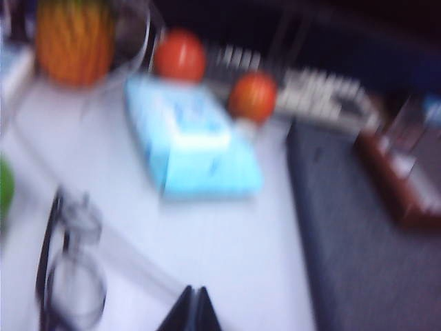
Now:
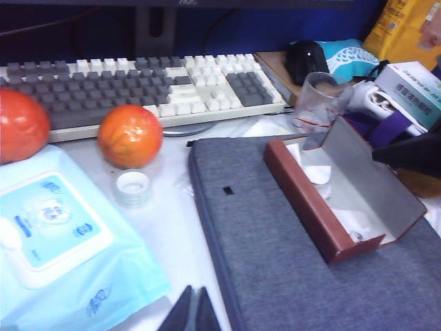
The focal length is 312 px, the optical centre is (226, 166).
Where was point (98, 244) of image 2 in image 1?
[222, 137]
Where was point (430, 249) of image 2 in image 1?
out of view
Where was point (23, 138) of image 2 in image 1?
[191, 68]
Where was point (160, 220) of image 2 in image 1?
[257, 158]
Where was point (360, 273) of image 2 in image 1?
[421, 243]
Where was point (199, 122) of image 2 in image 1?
[301, 116]
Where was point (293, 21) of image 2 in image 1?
[399, 75]
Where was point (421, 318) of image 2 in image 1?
out of view
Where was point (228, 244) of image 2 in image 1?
[310, 181]
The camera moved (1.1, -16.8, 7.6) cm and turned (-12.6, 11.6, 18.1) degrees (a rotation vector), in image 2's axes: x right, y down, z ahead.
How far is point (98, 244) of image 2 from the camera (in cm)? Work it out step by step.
In image 1: (222, 137)
Lens distortion: small
Corrected for the turn = (222, 137) rotated by (12.6, -11.6, -18.1) degrees = (136, 78)
Disparity in y = 78 - 244 = -166 px
Pixels from centre = 78 - 166 = -88 px
Depth = (focal length · move down - pixels from centre · move ahead) / disparity = (312 · (-16.8) - (-88) · 7.6) / (-166) = (-5241.6 - (-668.8)) / (-166) = -4572.8 / (-166) = 27.5 cm
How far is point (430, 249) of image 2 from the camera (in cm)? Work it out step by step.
In image 1: out of view, so can't triangulate
Estimated depth ≈ 36.2 cm
